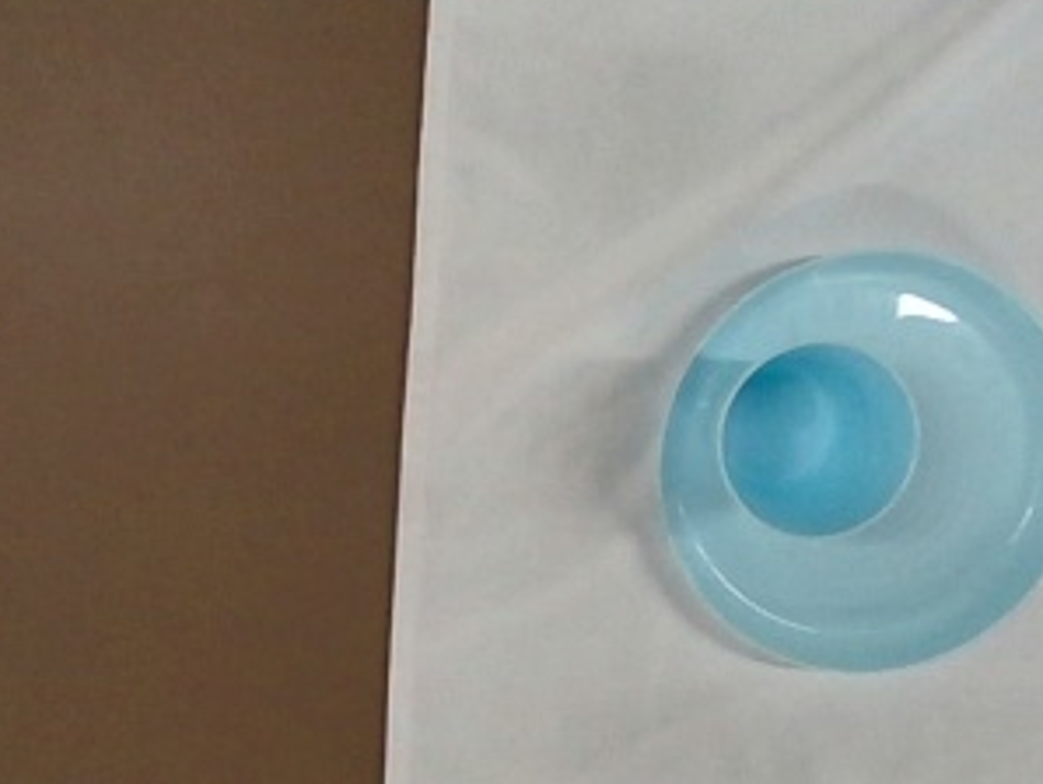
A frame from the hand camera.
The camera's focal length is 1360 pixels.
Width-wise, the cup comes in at 8 centimetres.
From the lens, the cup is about 59 centimetres away.
